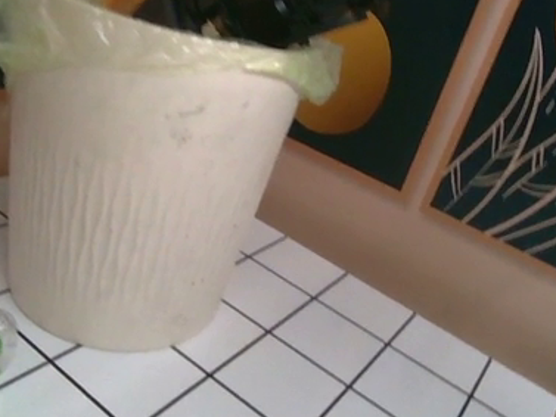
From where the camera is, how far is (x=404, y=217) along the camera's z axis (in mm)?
789

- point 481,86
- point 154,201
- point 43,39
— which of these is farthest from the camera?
point 481,86

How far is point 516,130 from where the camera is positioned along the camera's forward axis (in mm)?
689

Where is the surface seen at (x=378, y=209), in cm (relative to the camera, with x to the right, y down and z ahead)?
(13.7, 0.2, 80.5)

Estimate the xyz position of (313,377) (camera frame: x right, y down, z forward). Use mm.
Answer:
(34, 166, 576)

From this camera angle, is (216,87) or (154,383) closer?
(216,87)

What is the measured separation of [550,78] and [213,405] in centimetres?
50.4

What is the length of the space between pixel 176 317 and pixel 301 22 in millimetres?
281

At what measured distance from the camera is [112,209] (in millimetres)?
433

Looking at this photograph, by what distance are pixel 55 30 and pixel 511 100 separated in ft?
1.704

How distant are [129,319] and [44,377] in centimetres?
8.2

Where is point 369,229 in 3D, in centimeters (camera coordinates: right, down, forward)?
(12.7, 2.9, 81.8)

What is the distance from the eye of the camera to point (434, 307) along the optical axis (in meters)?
0.793

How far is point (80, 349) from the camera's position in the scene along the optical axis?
516 millimetres

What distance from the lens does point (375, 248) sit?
820 millimetres

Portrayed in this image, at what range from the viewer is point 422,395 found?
0.600m

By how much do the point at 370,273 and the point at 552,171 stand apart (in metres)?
0.274

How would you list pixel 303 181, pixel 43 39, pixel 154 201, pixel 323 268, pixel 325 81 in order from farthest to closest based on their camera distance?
1. pixel 303 181
2. pixel 323 268
3. pixel 325 81
4. pixel 154 201
5. pixel 43 39

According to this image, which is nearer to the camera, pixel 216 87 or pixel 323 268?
pixel 216 87

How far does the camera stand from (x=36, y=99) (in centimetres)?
42.0

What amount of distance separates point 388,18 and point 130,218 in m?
0.463

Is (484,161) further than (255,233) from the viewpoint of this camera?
No

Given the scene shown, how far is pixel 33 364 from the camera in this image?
0.485 meters
